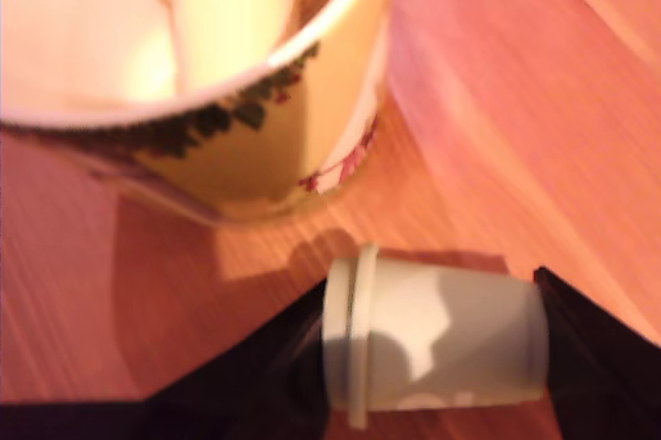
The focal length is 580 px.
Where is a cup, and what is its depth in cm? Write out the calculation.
Location: (419, 335)
Opposite edges: (322, 339), (545, 324)
Span in the image = √((545 - 322)² + (339 - 324)²) = 224 px
Actual span ≈ 4.3 cm
Distance from the camera = focal length × actual span / span in the image = 580 × 4.3 / 224 = 11.1 cm
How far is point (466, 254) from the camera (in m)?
0.146
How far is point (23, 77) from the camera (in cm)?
11.2
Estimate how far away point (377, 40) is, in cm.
10.3
